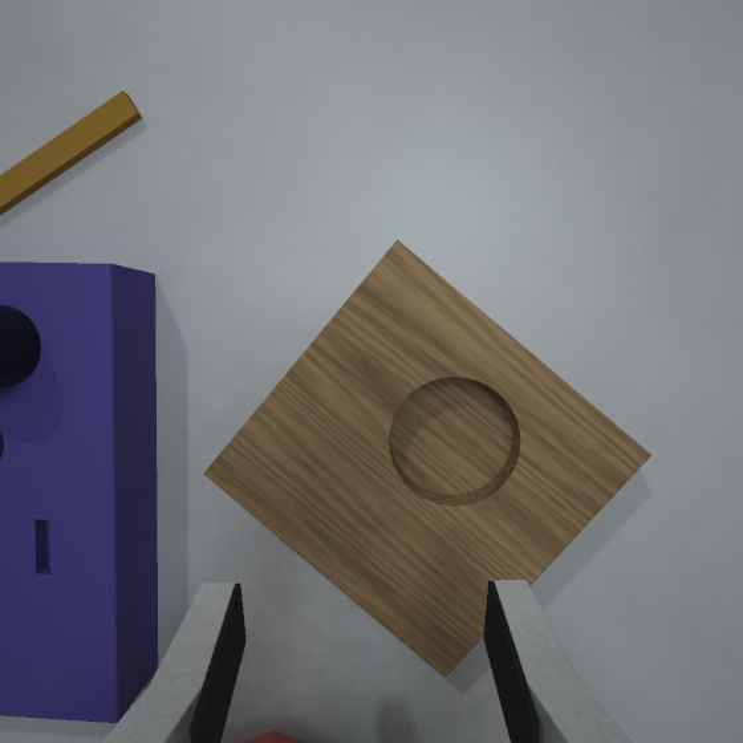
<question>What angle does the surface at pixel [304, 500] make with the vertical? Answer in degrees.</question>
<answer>90</answer>
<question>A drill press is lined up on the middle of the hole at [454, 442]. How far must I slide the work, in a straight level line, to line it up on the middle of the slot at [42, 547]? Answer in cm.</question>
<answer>12</answer>
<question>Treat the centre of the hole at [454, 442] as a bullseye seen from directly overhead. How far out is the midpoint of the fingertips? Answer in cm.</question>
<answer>3</answer>
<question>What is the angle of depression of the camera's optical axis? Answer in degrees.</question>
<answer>85</answer>
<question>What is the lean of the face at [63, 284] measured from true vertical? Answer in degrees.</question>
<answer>90</answer>
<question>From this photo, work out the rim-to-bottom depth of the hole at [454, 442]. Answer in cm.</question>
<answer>1</answer>
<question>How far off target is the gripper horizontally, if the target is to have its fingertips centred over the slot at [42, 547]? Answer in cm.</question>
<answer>10</answer>
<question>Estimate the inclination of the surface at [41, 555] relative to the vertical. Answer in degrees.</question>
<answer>6</answer>
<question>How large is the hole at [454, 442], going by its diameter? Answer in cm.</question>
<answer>4</answer>
